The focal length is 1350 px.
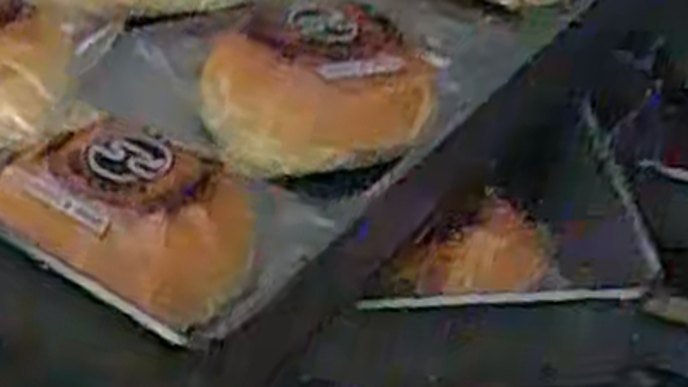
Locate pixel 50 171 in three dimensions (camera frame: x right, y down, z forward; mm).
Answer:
(-105, -8, 477)

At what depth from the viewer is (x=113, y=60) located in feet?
1.91

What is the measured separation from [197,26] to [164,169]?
114 mm

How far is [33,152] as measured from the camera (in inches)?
19.17

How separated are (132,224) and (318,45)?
0.12 m

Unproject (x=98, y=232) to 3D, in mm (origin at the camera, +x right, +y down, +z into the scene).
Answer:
(-83, 13, 453)

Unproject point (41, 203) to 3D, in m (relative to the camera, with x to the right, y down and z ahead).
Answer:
(-0.102, 0.003, 0.454)

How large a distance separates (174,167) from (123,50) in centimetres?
11.9

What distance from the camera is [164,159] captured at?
1.574 ft

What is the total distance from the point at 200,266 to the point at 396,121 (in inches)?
4.76

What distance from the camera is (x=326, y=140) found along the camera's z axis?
56.1 centimetres

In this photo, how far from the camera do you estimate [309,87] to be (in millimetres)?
551

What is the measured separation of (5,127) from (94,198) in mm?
63

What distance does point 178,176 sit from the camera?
479 mm

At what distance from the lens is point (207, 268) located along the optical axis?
1.491 feet

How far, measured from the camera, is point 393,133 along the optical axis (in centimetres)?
54.2

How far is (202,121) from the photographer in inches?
22.06
